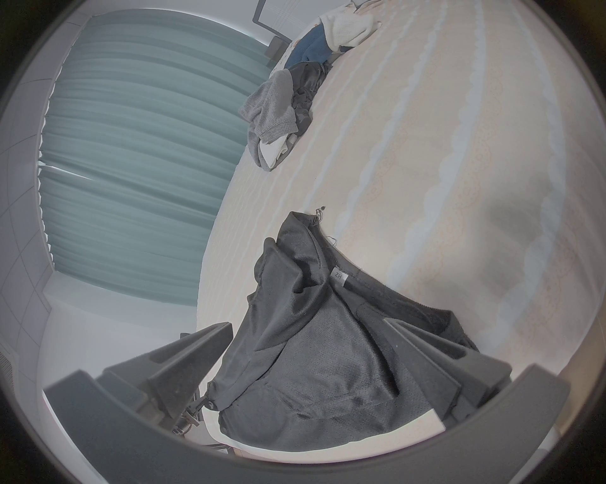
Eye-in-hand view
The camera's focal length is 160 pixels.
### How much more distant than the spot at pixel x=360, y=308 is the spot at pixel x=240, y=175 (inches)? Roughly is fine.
27 inches

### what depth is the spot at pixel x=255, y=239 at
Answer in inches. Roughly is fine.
14 inches

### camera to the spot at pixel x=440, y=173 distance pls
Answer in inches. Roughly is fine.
4 inches

